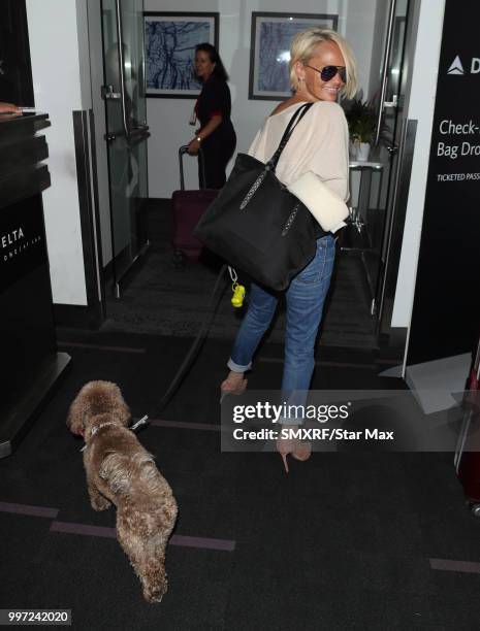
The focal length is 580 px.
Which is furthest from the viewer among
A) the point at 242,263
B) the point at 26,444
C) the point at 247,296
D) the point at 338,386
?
the point at 247,296

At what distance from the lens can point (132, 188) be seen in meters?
4.41

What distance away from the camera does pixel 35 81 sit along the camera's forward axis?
115 inches

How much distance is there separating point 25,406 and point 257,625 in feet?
4.45

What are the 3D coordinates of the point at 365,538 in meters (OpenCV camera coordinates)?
(0.42, 0.75, 1.93)

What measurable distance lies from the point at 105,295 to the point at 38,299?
115 cm

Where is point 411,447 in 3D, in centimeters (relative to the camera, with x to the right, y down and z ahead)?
(71, 55, 240)

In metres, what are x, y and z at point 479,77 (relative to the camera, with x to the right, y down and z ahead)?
(0.99, -0.99, 2.40)

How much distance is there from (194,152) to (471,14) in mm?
2720

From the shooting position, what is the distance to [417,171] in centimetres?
287

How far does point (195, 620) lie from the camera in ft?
5.32

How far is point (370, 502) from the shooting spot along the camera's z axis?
2.09 metres

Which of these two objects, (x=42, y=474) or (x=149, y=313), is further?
(x=149, y=313)

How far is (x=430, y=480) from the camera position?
222 cm

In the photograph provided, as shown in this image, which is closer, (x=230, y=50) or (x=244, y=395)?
(x=244, y=395)

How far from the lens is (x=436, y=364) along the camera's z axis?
9.45ft

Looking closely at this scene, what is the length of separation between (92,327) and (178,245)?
48.7 inches

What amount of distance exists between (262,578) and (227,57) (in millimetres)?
5317

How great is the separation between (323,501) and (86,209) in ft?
6.53

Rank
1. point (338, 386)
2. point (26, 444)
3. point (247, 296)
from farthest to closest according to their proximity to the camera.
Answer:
point (247, 296) → point (338, 386) → point (26, 444)

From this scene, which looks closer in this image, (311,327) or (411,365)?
(311,327)

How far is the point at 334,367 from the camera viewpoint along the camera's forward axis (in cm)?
303

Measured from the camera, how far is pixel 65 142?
3021mm
